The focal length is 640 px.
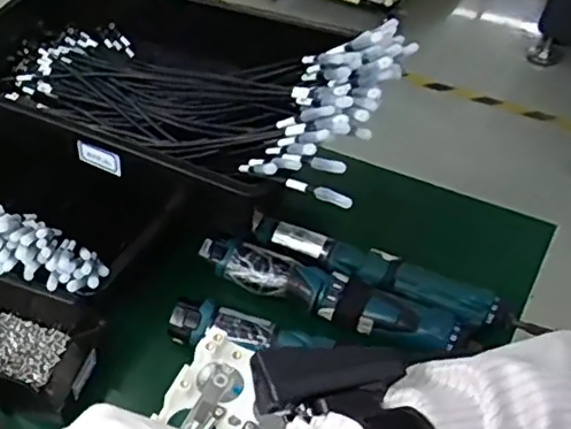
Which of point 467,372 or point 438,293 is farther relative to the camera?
point 438,293

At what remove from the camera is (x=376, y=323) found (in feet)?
2.109

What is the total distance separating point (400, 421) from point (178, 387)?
0.575 ft

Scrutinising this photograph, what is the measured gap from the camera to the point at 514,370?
0.331m

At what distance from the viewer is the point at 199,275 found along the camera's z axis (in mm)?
677

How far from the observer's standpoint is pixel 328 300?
25.58 inches

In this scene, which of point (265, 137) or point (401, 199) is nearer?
point (265, 137)

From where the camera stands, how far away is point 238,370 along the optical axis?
460mm

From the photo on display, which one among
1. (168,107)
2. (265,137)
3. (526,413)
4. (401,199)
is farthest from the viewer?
(401,199)

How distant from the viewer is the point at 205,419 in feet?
1.379

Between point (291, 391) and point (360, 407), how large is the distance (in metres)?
0.033

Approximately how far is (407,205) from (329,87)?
0.257 meters

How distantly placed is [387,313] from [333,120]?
19.3 centimetres

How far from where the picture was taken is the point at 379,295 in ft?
2.167

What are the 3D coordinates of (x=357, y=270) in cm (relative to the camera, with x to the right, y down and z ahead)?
(6.5, 5.6, 67.3)

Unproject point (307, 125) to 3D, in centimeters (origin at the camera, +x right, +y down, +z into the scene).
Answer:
(1.4, -7.8, 59.8)

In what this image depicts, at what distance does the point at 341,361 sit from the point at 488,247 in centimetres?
52.3

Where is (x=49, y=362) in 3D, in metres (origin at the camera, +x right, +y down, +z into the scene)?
(-0.225, 0.143, 0.584)

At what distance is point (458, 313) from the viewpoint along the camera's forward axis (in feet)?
2.154

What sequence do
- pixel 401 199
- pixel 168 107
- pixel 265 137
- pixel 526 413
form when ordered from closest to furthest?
pixel 526 413 → pixel 265 137 → pixel 168 107 → pixel 401 199

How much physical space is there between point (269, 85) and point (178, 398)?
0.359 m

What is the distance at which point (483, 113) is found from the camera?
2.318m

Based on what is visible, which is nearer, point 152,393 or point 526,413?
point 526,413
